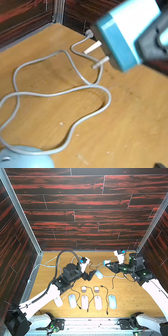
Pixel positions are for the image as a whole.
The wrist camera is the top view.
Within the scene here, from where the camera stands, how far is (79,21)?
773 millimetres

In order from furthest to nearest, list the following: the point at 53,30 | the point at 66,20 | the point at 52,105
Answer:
the point at 66,20 → the point at 53,30 → the point at 52,105

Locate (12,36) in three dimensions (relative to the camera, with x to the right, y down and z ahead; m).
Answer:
(-0.248, -0.154, 0.651)

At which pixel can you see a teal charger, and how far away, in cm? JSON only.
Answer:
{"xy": [124, 31], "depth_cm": 13.7}

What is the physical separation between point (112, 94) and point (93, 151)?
173 mm

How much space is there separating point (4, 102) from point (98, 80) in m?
0.264

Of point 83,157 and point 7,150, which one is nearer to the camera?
point 7,150

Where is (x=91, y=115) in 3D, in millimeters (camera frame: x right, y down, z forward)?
(13, 68, 497)

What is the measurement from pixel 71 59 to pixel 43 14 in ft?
0.788

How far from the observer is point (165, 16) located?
5.46 inches

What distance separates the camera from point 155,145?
482 millimetres

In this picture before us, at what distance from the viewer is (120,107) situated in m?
0.537

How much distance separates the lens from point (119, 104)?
54.2cm

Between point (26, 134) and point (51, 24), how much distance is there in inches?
18.28

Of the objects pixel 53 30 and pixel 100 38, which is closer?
pixel 100 38

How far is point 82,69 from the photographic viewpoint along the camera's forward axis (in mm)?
610

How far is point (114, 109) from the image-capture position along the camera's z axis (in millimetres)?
531

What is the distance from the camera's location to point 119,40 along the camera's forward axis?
0.137 m
